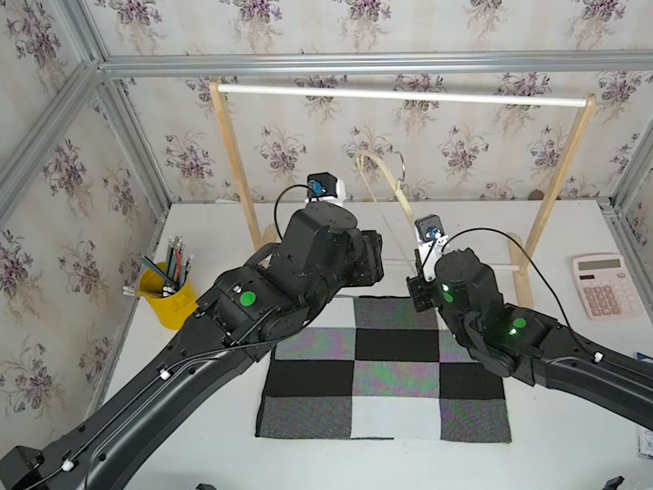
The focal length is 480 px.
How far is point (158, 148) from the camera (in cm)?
115.3
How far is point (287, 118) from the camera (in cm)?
110.7
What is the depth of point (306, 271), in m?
0.473
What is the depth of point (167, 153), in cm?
116.8
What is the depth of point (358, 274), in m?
0.603
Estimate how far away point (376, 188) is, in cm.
124.3
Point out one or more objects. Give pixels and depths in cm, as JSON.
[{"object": "coloured pencils bunch", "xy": [171, 280], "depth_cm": 95.7}]
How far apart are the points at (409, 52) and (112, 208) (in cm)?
72.5
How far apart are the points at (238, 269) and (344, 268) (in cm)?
13.5
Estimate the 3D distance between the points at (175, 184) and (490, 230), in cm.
89.5
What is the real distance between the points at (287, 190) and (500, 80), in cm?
68.0
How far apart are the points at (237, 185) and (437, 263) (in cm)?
48.8
